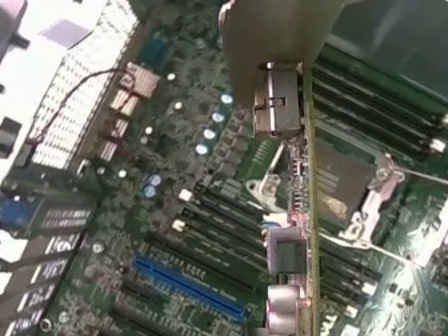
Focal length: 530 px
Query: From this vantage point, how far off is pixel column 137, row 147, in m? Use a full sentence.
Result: The estimated depth of pixel column 137, row 147 from the camera is 0.397 m.
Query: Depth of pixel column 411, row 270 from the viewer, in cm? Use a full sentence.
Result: Pixel column 411, row 270 lies at roughly 37.7 cm from the camera.
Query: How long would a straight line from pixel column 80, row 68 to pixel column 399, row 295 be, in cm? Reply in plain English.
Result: Straight-line distance, pixel column 80, row 68 to pixel column 399, row 295: 26.7 cm.
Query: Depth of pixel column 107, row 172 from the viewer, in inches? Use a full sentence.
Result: In this image, the depth of pixel column 107, row 172 is roughly 15.6 in.
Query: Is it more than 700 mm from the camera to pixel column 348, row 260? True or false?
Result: False.
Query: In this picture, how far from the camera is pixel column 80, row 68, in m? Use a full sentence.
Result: Pixel column 80, row 68 has a depth from the camera of 0.312 m.
